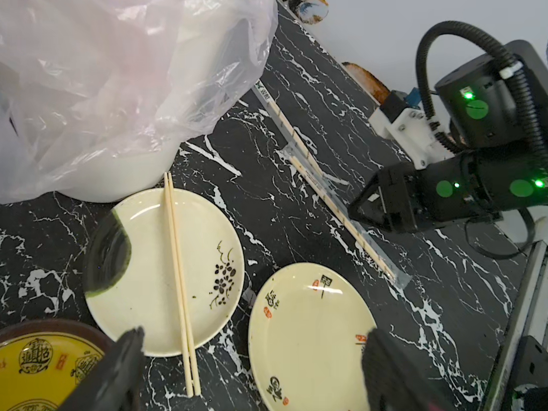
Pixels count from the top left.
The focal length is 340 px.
From the camera's own point of view, is the stick at pixel (168, 184) toward its right or left?
left
Which side edge of the image, left or right, would the yellow plate at pixel (11, 379) reach first if pushed sideways along the shortest route out?
left
Which side of the yellow plate at pixel (11, 379) would you tap to send it toward the middle of the picture, right or left?
left
Would you need to subtract from the stick at pixel (168, 184)'s x-coordinate to reach the centre's x?
no
